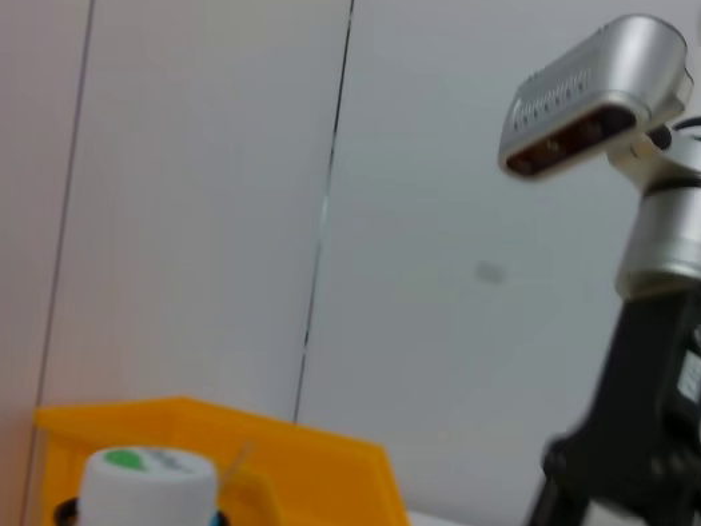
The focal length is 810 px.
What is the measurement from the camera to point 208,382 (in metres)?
0.743

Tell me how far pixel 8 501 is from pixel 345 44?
1.995 ft

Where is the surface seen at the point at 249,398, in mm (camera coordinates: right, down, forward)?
(-103, 137, 817)

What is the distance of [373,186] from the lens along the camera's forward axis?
910 mm

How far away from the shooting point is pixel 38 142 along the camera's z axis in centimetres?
52.8

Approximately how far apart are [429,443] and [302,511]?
329mm

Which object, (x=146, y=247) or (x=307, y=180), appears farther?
(x=307, y=180)

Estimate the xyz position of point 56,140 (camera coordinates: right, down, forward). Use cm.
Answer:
(-19.4, -8.1, 54.3)

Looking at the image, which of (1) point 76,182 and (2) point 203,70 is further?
(2) point 203,70

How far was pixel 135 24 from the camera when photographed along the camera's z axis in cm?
60.7

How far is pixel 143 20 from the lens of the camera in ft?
2.016

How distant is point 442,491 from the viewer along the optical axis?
0.863 m

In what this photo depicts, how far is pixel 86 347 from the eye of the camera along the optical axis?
0.585 meters

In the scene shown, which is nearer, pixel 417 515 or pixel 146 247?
pixel 146 247

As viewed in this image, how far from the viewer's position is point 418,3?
2.978 feet

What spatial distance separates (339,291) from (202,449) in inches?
13.36

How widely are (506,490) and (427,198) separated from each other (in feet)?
1.051

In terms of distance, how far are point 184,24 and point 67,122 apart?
157 mm

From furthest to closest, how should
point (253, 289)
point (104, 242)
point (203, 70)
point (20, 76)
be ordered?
point (253, 289), point (203, 70), point (104, 242), point (20, 76)

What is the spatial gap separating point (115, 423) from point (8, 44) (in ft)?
0.840

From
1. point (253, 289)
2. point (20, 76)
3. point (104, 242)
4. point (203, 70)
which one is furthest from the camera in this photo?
point (253, 289)

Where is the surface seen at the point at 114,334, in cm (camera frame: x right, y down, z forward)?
(-17.8, 5.4, 61.3)

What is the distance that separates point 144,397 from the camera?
0.655 m
